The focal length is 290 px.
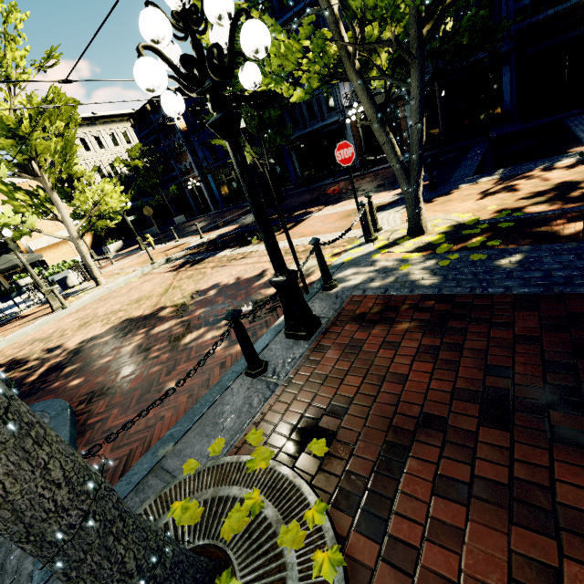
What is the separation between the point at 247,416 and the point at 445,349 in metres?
2.03

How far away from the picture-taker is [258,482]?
2.20 meters

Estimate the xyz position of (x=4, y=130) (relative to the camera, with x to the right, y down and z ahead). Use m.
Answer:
(-8.41, -4.73, 8.53)

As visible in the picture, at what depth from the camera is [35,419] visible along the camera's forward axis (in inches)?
46.7

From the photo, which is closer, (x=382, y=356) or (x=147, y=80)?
(x=147, y=80)

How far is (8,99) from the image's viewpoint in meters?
11.1

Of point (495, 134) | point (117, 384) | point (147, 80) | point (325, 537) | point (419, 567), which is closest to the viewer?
point (419, 567)

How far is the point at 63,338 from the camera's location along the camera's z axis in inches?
308

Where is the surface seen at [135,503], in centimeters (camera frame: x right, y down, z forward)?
(-129, 174, 241)

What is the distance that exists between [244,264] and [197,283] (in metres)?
1.43

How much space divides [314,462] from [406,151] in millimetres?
21917

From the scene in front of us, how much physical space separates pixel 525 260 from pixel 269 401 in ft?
11.7

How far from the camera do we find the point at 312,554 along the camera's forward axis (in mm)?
1697

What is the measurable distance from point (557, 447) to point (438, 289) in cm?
218

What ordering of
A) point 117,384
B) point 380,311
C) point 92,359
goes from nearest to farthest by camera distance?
point 380,311, point 117,384, point 92,359

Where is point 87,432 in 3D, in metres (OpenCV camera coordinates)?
(-2.63, 1.80, 3.75)

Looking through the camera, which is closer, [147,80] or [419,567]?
[419,567]

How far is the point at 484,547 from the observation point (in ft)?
4.97

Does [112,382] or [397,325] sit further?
[112,382]

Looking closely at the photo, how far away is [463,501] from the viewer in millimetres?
1721

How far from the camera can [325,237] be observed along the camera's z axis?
8.13 metres

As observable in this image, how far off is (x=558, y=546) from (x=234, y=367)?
3.03 meters

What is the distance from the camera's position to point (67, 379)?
17.7ft
